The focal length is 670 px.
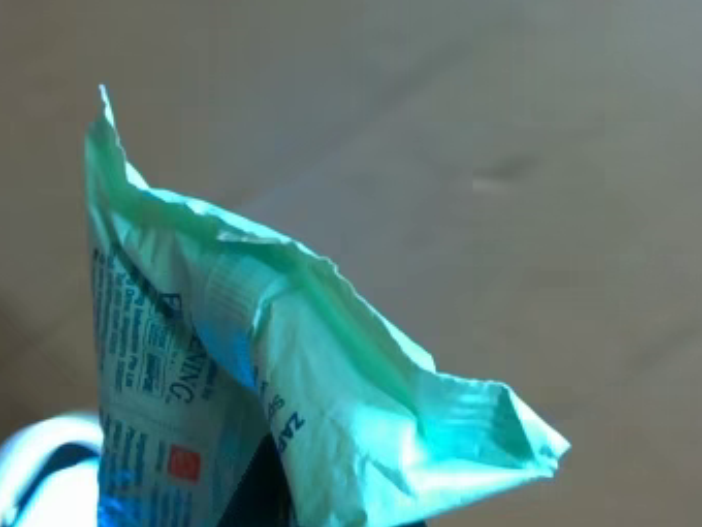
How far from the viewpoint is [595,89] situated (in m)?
0.21

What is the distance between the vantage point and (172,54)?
207 mm

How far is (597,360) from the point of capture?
0.835 ft

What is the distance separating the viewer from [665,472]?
0.910 feet

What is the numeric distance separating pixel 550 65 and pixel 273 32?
0.09m

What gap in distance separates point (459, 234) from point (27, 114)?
0.15 meters

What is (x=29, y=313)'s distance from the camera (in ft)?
0.79

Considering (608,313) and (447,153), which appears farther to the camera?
(608,313)

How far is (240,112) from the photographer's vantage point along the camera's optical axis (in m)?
0.21

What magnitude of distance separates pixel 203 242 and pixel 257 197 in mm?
132

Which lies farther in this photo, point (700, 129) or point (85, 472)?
point (700, 129)

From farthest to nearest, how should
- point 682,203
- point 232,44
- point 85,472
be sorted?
point 682,203
point 232,44
point 85,472

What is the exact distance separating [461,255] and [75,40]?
0.15m

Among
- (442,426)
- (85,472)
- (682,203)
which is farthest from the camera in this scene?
(682,203)

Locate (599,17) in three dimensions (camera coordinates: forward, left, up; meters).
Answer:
(0.205, -0.077, 0.076)

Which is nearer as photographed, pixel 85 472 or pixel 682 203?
pixel 85 472

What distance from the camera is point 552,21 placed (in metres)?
0.21

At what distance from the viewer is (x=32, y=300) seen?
238 millimetres

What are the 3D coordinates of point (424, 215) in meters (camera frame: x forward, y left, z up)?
(0.230, -0.025, 0.017)

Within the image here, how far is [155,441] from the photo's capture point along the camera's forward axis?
103 mm

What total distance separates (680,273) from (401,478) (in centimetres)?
20.0

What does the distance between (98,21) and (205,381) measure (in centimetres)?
15.1

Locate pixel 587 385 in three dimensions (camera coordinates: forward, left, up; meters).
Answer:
(0.259, -0.090, -0.046)
